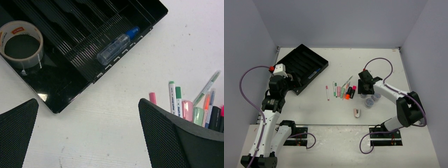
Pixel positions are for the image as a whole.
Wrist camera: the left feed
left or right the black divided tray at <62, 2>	left
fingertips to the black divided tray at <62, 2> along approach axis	32.6 cm
